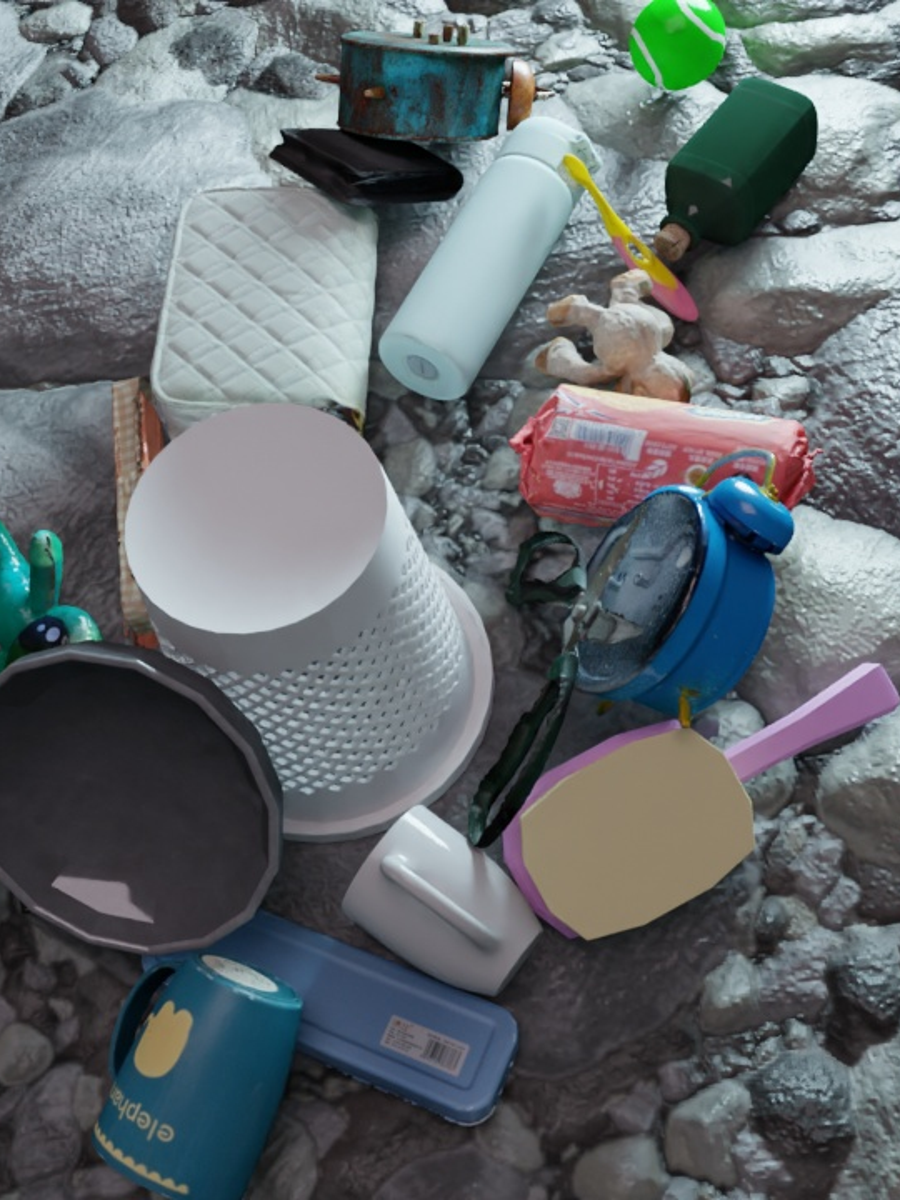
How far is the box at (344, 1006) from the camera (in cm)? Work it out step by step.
Edge pixels: (207, 949), (508, 1072)
Physical size across the line of sight ≈ 17.5 cm
Size in pixels = √((508 - 207)² + (1072 - 949)²) = 325 px
Focal length ≈ 1530 px
Distance from the camera = focal length · physical size / size in pixels = 1530 · 17.5 / 325 = 82.4 cm
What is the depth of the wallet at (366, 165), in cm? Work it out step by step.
Edge pixels: (270, 152), (461, 187)
Physical size across the line of sight ≈ 13.5 cm
Size in pixels = √((461 - 270)² + (187 - 152)²) = 194 px
Distance from the camera = focal length · physical size / size in pixels = 1530 · 13.5 / 194 = 106.5 cm
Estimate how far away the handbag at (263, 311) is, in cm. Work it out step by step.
Edge pixels: (263, 186), (263, 402)
Physical size across the line of sight ≈ 14.4 cm
Size in pixels = 402 - 186 = 216 px
Distance from the camera = focal length · physical size / size in pixels = 1530 · 14.4 / 216 = 102.0 cm
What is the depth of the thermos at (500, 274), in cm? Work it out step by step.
Edge pixels: (567, 123), (408, 388)
Physical size across the line of sight ≈ 20.4 cm
Size in pixels = √((567 - 408)² + (388 - 123)²) = 309 px
Distance from the camera = focal length · physical size / size in pixels = 1530 · 20.4 / 309 = 101.0 cm
